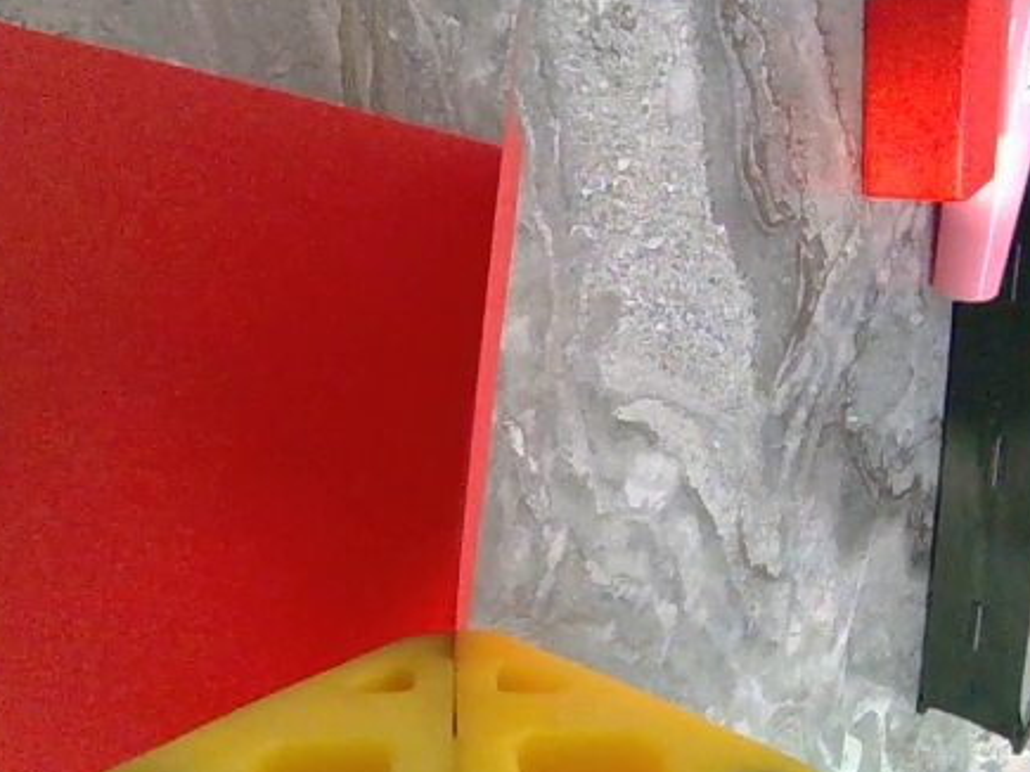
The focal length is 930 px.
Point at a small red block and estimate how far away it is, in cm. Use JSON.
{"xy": [934, 39], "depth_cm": 26.0}
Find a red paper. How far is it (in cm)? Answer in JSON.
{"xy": [219, 351], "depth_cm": 10.2}
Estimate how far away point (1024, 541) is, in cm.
37.6
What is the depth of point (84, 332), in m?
0.10
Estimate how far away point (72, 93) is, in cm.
10.2
